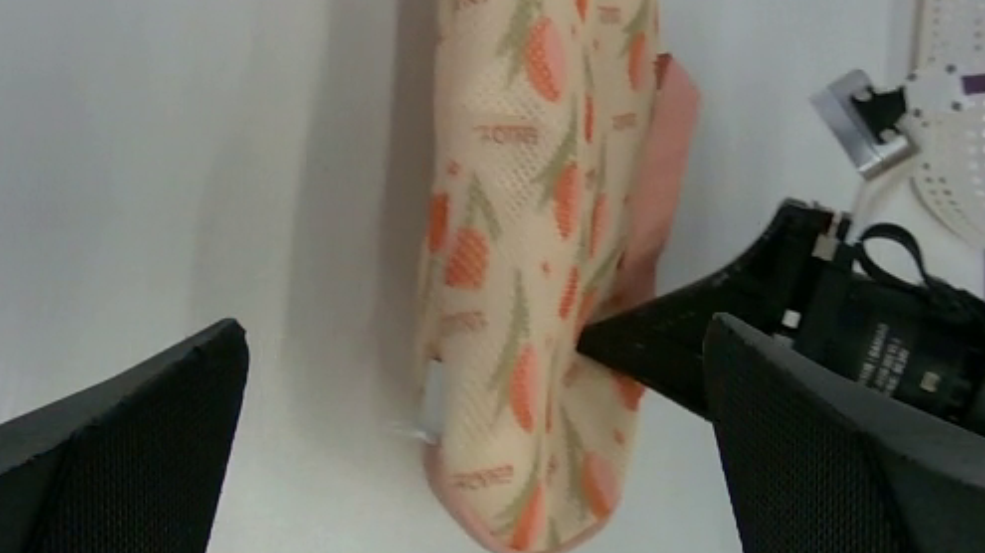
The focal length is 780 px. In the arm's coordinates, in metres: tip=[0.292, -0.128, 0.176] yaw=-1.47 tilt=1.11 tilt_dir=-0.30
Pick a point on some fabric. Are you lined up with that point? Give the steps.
Fabric: pixel (560, 102)
Spot straight below the gripper: (194, 322)
Error right in the picture: about 0.110 m
Error up in the picture: about 0.081 m
Picture right, in the arm's axes = (cos(yaw), sin(yaw)) = (cos(-1.47), sin(-1.47)) = (0.101, -0.995)
Picture up, in the arm's axes = (-sin(yaw), cos(yaw)) = (0.995, 0.101)
Move = error right * picture right + error up * picture up = 0.110 * (0.101, -0.995) + 0.081 * (0.995, 0.101) = (0.092, -0.101) m
Target = tip + move = (0.292, -0.128) + (0.092, -0.101) = (0.384, -0.229) m
Distance to move = sqrt(0.092^2 + (-0.101)^2) = 0.137 m
Lined up (within 0.02 m)? 0.137 >= 0.02, so no
